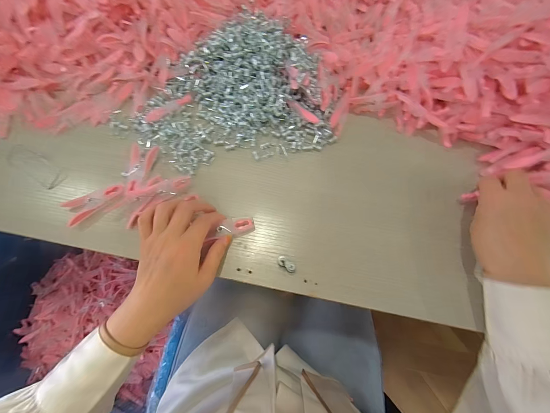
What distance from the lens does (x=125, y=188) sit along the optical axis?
33.5cm

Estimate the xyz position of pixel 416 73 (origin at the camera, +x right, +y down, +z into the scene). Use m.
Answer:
(0.205, -0.193, 0.357)

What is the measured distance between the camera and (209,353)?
16.49 inches

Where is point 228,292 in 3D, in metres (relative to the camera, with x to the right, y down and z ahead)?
(-0.087, 0.161, 0.464)

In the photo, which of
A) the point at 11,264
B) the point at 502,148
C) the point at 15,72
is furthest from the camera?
the point at 11,264

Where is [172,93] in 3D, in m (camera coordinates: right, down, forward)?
(-0.165, -0.182, 0.397)

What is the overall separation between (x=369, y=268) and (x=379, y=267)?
0.014 meters

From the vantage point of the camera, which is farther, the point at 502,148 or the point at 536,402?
the point at 502,148

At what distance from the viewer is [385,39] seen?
0.404 m

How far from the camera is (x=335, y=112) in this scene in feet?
1.254

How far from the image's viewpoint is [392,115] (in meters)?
0.392

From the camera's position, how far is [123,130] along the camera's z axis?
14.84 inches

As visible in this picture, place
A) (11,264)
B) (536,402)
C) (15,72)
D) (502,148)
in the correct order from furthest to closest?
1. (11,264)
2. (15,72)
3. (502,148)
4. (536,402)

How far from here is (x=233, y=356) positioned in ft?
1.373

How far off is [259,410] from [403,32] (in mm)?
567

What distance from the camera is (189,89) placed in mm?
397

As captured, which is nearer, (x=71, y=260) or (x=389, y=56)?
(x=389, y=56)

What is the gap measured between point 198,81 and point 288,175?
8.40 inches

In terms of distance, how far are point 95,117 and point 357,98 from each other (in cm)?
41.1

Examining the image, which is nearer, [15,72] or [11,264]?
[15,72]

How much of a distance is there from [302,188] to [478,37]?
31.8 cm

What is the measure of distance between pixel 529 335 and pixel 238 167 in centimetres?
37.0

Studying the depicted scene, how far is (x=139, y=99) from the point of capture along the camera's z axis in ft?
1.288
